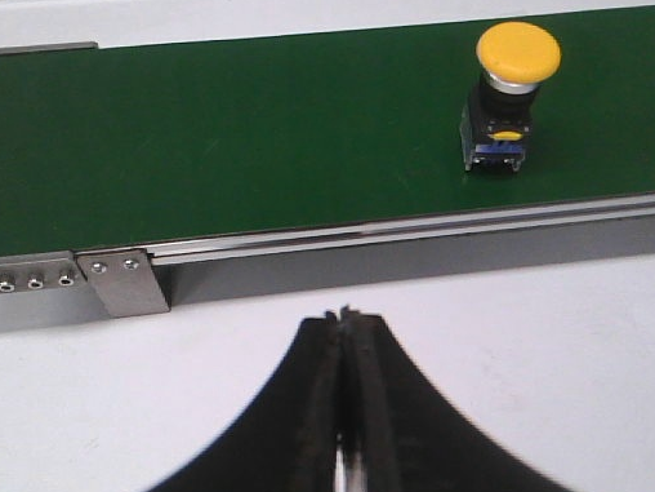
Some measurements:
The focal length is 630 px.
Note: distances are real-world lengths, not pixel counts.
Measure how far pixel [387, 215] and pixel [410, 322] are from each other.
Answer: approx. 8 centimeters
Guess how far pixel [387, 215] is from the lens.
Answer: approx. 33 centimeters
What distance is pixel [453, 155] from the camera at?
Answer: approx. 35 centimeters
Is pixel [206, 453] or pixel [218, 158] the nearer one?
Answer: pixel [206, 453]
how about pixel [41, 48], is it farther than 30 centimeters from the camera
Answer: yes
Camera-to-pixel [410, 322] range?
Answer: approx. 38 centimeters
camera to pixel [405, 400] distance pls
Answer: approx. 8 centimeters
